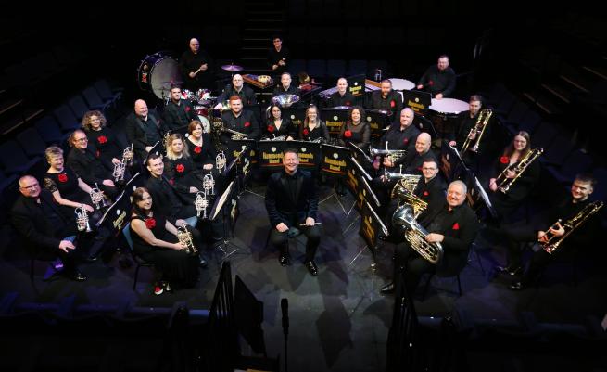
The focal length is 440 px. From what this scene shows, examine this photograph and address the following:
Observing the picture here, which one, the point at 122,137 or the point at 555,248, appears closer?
the point at 555,248

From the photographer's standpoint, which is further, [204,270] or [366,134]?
[366,134]

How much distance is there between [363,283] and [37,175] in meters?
5.27

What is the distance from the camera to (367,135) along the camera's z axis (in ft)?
23.9

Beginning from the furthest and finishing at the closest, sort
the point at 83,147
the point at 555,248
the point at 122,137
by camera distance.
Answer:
the point at 122,137, the point at 83,147, the point at 555,248

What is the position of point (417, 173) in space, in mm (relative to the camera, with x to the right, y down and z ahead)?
(1648, -174, 6340)

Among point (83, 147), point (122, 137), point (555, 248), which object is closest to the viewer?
point (555, 248)

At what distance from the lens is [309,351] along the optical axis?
4.67 meters

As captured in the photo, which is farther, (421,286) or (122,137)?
(122,137)

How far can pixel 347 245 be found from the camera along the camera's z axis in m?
6.34

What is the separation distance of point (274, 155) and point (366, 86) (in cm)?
415

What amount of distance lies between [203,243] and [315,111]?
2825 millimetres

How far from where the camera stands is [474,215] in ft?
16.0

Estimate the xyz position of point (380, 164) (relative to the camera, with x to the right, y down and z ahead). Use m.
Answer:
(1.22, -0.34, 6.95)

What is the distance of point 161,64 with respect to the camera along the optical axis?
10.3 m

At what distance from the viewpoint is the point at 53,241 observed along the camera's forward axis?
5188mm

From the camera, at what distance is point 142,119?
25.2 ft

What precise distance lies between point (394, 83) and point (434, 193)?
5.14 metres

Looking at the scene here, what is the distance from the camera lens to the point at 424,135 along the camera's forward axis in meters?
6.12

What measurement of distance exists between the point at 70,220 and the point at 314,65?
806cm

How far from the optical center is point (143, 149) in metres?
7.68

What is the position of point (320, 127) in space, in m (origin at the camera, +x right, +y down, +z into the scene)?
(0.28, -0.99, 7.44)

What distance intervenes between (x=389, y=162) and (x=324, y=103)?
9.28 feet
